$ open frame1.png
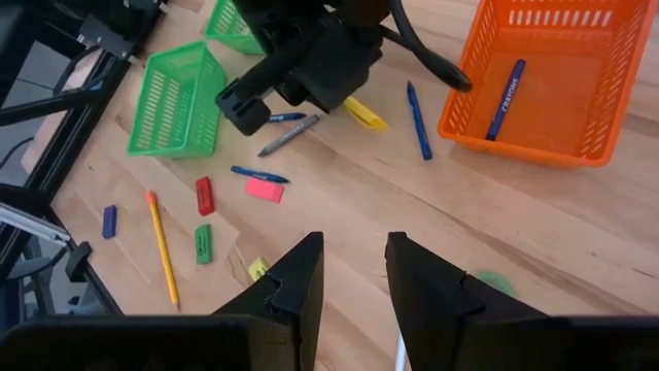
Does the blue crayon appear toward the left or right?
Right
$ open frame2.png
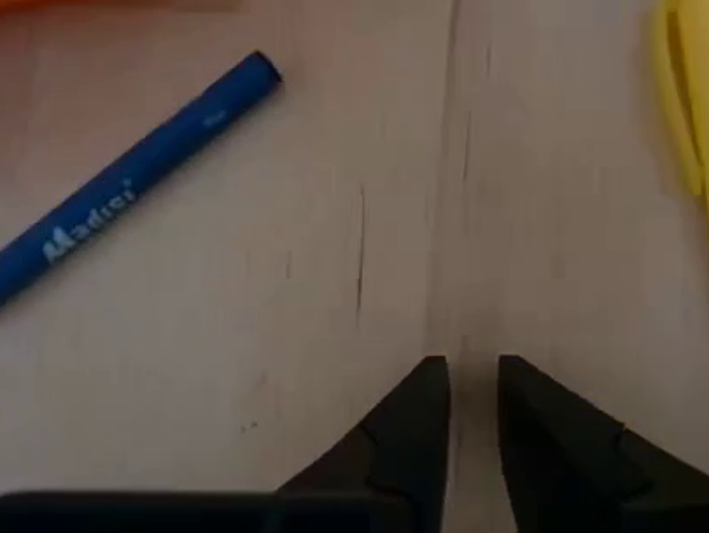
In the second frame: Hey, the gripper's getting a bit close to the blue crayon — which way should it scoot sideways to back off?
Right
